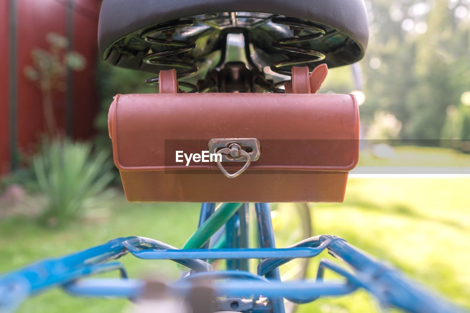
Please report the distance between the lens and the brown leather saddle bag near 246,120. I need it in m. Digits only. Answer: 0.345
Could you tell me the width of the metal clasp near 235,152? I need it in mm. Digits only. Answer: 34
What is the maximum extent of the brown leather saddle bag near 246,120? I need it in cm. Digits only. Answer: 16.4
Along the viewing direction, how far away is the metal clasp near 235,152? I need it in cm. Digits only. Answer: 34.0
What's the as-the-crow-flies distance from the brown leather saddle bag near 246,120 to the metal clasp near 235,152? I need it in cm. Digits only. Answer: 2.3
